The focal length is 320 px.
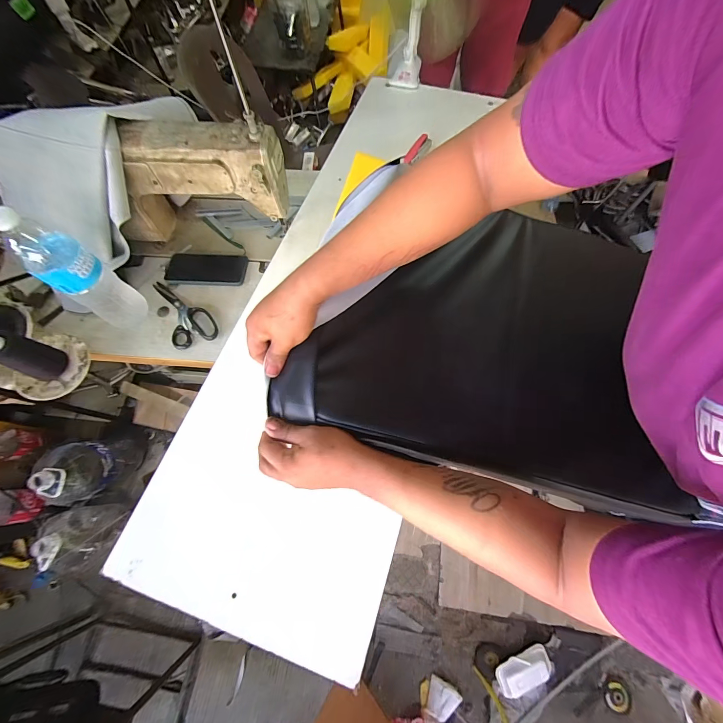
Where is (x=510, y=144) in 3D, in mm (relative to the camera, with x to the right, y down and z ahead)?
(140, -204, 301)

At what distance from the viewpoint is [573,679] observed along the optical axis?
109.8cm

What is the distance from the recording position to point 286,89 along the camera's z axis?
1.848 metres

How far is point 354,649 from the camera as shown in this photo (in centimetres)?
43.4

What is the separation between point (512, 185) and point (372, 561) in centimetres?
53.6

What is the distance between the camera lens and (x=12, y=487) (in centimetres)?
103.9

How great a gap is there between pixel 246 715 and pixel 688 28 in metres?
1.718

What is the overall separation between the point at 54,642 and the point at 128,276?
121.4 centimetres

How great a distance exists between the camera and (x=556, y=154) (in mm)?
273

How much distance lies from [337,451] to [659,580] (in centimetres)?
29.1

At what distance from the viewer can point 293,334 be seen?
0.394 meters

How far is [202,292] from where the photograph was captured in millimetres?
658

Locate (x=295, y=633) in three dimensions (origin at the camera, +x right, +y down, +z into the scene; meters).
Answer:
(-0.092, 0.377, 0.443)

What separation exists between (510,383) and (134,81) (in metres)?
2.046

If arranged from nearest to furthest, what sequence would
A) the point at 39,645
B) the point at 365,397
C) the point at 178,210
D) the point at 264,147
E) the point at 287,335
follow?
the point at 287,335 < the point at 365,397 < the point at 264,147 < the point at 178,210 < the point at 39,645

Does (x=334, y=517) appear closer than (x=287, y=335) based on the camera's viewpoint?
No

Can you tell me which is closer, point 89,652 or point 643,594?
point 643,594

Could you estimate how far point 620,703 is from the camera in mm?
1078

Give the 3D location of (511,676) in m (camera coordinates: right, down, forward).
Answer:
(0.504, 1.058, 1.071)

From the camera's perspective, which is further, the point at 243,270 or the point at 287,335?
the point at 243,270

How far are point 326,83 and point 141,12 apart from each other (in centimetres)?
84.7

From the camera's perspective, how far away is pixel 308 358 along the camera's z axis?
1.385 feet

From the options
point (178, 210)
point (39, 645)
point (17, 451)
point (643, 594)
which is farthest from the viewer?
point (17, 451)
